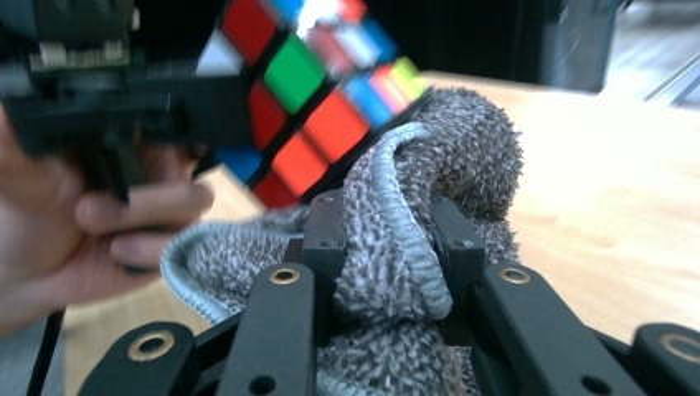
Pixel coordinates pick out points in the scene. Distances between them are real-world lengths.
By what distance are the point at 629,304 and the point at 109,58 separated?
30.7 cm

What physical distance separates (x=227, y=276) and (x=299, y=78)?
0.055 meters

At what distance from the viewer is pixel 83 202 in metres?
0.160

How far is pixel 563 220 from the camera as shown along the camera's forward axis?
28.1 centimetres

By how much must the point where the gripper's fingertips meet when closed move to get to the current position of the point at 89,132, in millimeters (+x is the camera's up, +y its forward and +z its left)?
(27, 0, 91)

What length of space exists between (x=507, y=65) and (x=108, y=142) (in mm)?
1421

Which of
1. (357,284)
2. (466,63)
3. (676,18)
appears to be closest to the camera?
(357,284)

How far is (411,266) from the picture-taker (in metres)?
0.071

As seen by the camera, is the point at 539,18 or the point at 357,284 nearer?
the point at 357,284

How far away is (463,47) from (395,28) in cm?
26.5

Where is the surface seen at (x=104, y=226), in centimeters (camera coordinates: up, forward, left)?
(-1.4, 16.5, 11.3)

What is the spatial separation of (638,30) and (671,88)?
1.114 metres

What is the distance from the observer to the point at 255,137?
110 mm

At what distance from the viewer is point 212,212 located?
0.404 m

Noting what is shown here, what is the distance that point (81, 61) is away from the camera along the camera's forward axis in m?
0.147

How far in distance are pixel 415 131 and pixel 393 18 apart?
1.324 meters

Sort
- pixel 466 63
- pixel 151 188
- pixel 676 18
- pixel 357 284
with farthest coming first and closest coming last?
pixel 676 18, pixel 466 63, pixel 151 188, pixel 357 284

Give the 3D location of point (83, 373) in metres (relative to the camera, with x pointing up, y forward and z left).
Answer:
(-0.126, 0.255, 0.190)

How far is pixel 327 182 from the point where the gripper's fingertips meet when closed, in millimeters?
19

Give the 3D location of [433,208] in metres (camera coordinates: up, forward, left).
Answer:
(-0.003, 0.088, -0.021)

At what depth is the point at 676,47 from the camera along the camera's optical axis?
6.711 ft

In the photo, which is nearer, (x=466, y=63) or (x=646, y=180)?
(x=646, y=180)

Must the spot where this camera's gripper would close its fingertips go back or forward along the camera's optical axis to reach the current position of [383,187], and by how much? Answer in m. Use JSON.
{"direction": "back", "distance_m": 0.032}

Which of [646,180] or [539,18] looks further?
[539,18]

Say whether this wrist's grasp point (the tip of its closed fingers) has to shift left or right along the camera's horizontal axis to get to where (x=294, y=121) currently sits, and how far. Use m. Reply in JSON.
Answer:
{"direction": "left", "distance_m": 0.025}

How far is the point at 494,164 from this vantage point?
0.106m

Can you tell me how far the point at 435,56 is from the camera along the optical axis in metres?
1.368
